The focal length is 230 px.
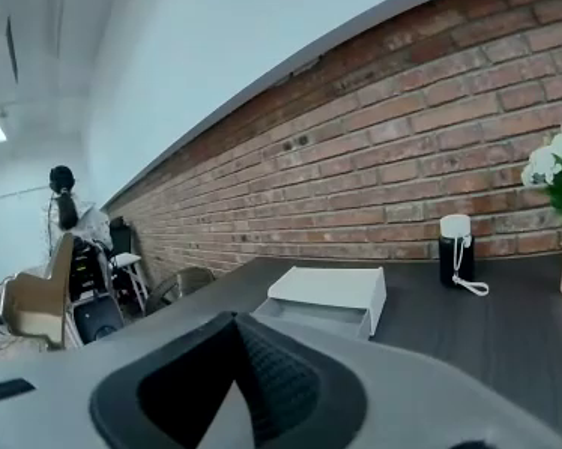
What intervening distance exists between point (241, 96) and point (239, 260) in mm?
813

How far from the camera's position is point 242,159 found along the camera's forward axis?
97.2 centimetres

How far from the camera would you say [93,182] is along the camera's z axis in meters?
3.030

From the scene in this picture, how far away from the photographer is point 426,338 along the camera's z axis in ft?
1.250

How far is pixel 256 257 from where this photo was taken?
3.543 feet

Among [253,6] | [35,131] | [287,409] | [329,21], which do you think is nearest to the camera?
[287,409]

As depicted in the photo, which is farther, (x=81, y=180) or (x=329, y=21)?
(x=81, y=180)

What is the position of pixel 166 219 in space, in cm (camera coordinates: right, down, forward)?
(-92.7, -2.5, 168.7)

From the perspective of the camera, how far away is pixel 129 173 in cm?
162.7

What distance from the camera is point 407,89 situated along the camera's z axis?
52.9 cm

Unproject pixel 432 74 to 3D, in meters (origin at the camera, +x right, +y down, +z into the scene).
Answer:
(0.407, -0.368, 0.478)

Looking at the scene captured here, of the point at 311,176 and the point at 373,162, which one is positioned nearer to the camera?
the point at 373,162

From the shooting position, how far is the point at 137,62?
107.2 cm

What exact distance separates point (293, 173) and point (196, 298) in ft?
1.914

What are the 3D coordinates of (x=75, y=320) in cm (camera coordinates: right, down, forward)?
(-111.8, 58.7, 92.2)

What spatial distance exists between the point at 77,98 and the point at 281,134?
11.621 ft

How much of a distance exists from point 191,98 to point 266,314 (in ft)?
2.996

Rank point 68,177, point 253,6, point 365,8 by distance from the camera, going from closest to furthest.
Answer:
point 365,8, point 253,6, point 68,177

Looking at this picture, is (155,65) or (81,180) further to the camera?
(81,180)

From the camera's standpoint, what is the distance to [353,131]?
0.660 m

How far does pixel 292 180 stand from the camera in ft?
2.792

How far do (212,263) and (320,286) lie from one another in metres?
1.020

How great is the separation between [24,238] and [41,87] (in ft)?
8.238
